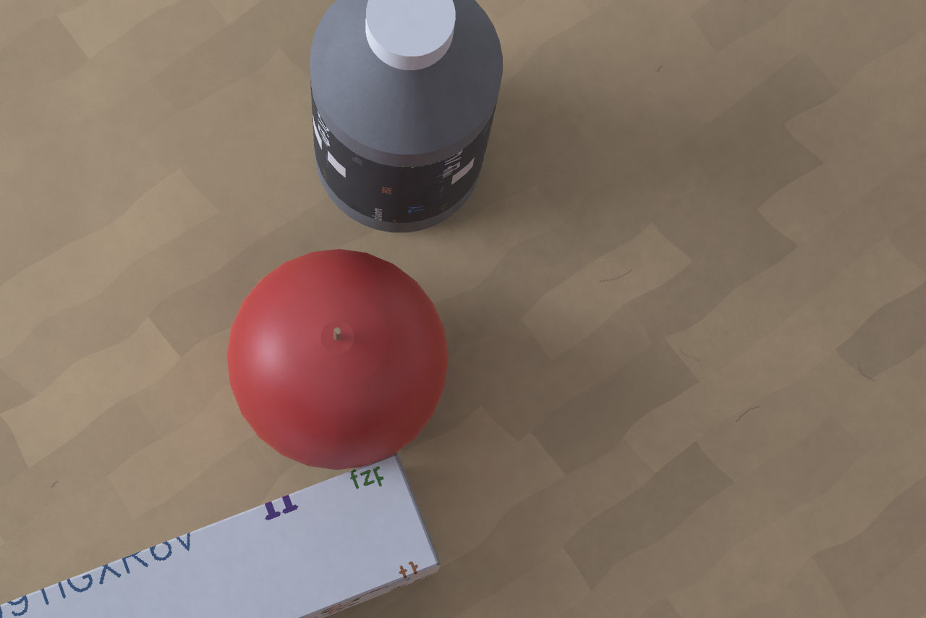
Question: Estimate the true distance between the bottle at [403, 107] and the spot at [342, 402]. No need to be exact.
Answer: 108 mm.

Question: Tell me the distance from the viewpoint to the spot at [319, 536]. No need to be exact.
Answer: 701 mm.

Question: Give me the direct distance from the spot at [319, 536] to the spot at [345, 58]. No need to be exact.
Answer: 177 mm.

Question: Tell me the distance between the spot at [366, 189] and the spot at [325, 189]. No need to be exact.
Answer: 53 mm.

Question: distance camera the bottle at [403, 107]
No need to be exact.
Answer: 655 mm.

Question: how far the spot at [466, 212] from the spot at [319, 234]
No need to be exact.
Answer: 61 mm.

